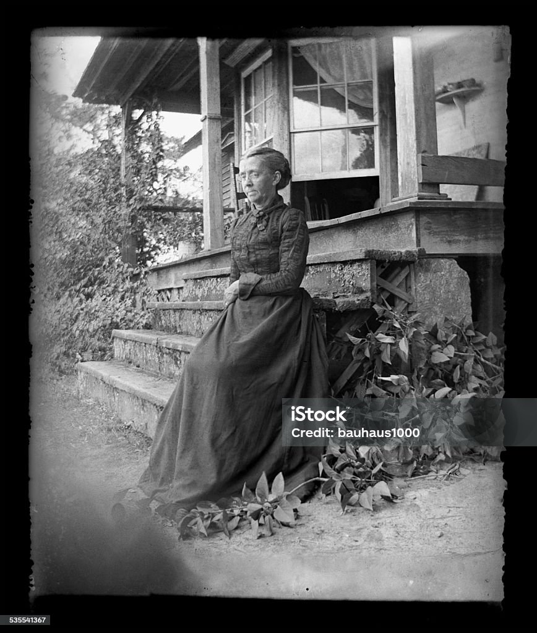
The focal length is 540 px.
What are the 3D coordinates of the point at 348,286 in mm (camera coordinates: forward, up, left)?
(2717, 152, -406)

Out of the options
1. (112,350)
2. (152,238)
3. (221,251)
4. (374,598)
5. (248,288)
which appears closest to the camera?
(374,598)

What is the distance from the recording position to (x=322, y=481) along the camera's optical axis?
2.22 metres

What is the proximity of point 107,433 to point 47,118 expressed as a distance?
1.49 metres

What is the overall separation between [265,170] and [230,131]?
5014 mm

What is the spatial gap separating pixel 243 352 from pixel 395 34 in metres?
1.54

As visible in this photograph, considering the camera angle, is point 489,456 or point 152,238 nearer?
point 489,456

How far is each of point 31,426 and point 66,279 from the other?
641mm

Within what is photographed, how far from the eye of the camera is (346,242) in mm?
3492

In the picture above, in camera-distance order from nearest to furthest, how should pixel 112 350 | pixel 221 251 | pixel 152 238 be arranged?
pixel 112 350, pixel 152 238, pixel 221 251

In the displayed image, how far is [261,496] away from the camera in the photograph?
2.14 m

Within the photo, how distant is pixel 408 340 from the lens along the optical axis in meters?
2.57

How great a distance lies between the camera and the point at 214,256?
462 cm

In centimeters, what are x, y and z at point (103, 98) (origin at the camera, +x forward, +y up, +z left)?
(299, 121, 92)

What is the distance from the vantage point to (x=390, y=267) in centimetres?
285

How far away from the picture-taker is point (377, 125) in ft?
15.7

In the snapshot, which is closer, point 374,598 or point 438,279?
point 374,598

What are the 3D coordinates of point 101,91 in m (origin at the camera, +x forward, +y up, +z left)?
(2.90, 1.22, 0.90)

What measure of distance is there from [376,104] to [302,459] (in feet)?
11.9

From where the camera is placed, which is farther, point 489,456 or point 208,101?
point 208,101

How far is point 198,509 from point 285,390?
58 cm

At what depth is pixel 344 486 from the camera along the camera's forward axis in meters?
2.16

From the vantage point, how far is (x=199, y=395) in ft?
7.46
